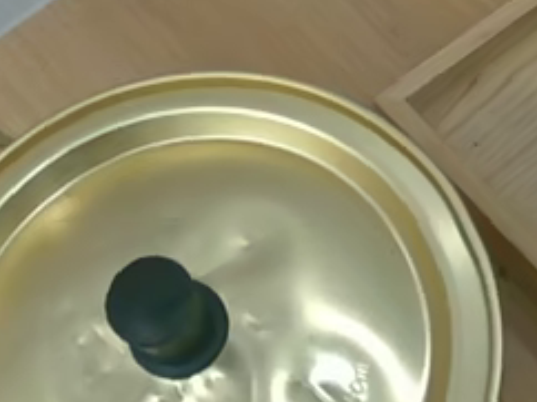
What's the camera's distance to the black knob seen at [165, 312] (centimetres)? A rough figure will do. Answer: Measured from the camera, the black knob seen at [165, 312] is 21 cm away.
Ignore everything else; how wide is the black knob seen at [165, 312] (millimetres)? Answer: The width across the black knob seen at [165, 312] works out to 24 mm.
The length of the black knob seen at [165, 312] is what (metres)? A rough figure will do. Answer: The longest visible dimension of the black knob seen at [165, 312] is 0.03 m.
